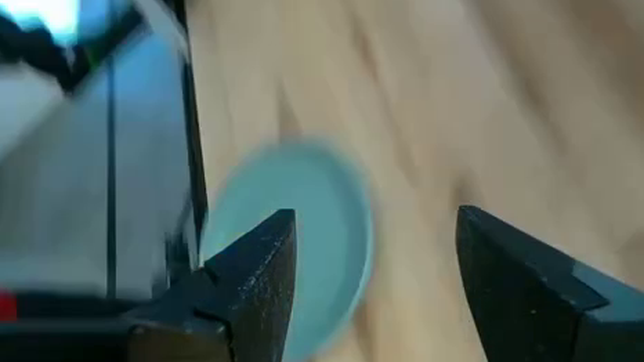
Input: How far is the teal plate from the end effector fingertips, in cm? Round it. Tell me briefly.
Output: Around 27 cm to the teal plate.
